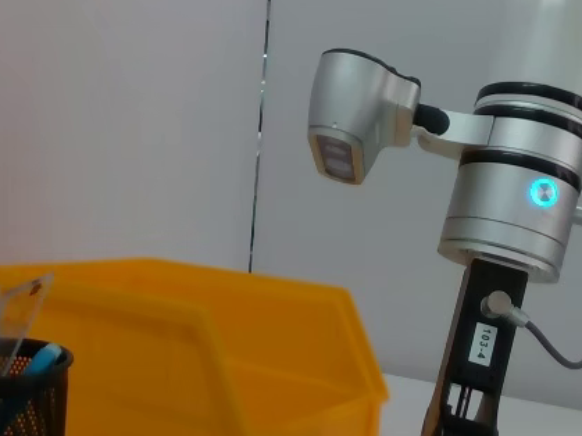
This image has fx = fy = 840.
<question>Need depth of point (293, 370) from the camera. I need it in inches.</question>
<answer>21.7 inches</answer>
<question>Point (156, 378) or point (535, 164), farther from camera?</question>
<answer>Point (156, 378)</answer>
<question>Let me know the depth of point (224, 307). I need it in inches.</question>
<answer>23.0 inches</answer>
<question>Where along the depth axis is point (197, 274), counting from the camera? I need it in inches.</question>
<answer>23.7 inches</answer>
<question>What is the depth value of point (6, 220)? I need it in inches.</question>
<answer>24.0 inches</answer>
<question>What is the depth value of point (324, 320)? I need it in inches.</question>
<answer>21.2 inches</answer>
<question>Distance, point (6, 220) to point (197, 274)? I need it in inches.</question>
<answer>5.6 inches</answer>
